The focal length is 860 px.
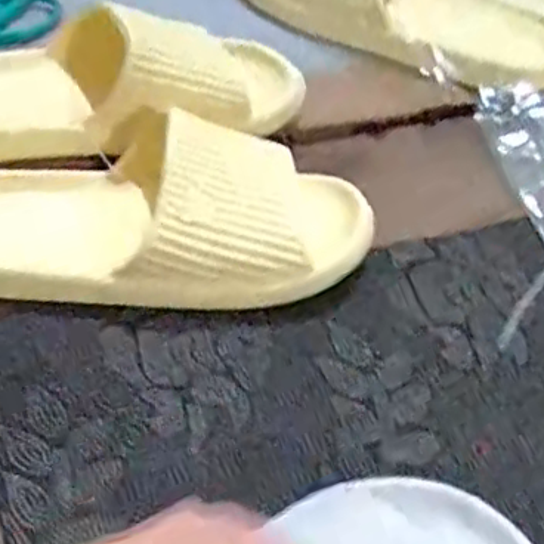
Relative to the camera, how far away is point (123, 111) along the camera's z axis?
519 mm

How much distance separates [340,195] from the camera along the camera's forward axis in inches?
20.16

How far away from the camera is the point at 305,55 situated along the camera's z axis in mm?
733

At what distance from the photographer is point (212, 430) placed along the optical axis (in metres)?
0.420

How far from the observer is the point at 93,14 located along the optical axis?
21.40 inches

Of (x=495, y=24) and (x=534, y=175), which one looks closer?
(x=534, y=175)

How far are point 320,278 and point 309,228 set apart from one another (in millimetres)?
28

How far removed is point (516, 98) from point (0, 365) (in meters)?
0.411

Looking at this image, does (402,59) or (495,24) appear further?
(495,24)

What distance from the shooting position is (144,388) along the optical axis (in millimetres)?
428

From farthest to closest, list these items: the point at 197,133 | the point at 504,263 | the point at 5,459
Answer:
the point at 504,263 > the point at 197,133 > the point at 5,459

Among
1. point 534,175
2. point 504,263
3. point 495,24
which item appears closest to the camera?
point 504,263

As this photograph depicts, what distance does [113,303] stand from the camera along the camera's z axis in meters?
0.458

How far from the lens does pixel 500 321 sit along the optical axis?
0.509 metres

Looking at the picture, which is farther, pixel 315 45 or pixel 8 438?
pixel 315 45

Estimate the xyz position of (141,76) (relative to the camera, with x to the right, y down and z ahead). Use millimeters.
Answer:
(-77, -115, 508)

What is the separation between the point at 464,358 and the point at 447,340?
1.4 cm

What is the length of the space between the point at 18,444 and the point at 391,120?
356 mm

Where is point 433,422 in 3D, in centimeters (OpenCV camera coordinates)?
(8.2, 7.7, 45.1)

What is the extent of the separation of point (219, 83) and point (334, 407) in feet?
0.716

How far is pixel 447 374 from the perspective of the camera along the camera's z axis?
1.551 feet

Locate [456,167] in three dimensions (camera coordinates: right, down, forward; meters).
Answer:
(0.120, -0.068, 0.598)

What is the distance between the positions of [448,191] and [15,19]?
1.098 ft
